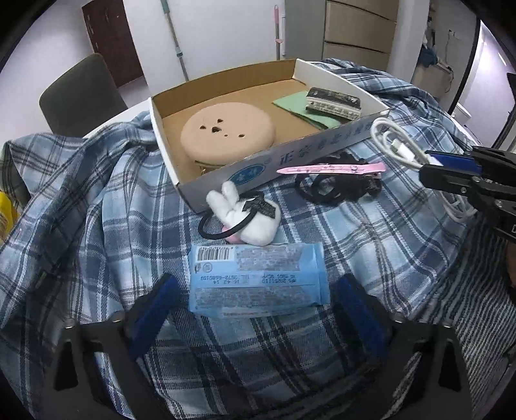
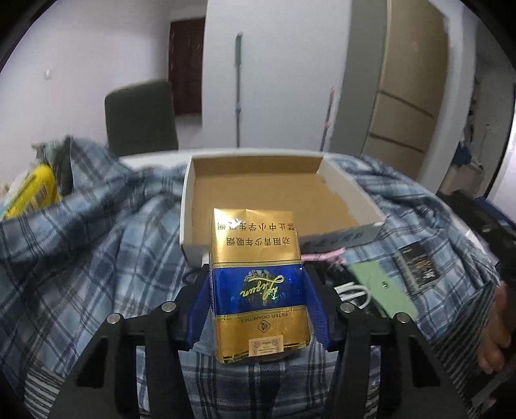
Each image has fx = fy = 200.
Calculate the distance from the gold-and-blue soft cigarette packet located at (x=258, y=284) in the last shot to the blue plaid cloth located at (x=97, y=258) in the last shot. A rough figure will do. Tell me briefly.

Close to 18 centimetres.

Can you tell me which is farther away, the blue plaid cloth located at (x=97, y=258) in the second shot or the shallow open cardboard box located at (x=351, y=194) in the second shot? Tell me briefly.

The shallow open cardboard box is the farther one.

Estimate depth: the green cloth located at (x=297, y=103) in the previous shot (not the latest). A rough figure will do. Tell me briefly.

22 centimetres.

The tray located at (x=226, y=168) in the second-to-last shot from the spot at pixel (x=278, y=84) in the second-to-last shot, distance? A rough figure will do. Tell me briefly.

They're about 24 centimetres apart.

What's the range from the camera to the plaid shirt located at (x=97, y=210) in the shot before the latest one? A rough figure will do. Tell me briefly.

It's roughly 14 centimetres from the lens.

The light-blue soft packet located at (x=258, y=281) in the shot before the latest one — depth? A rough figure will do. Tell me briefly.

That's 10 centimetres.

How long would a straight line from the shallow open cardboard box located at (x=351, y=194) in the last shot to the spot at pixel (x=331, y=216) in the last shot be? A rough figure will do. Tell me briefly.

Best guess: 5 centimetres.

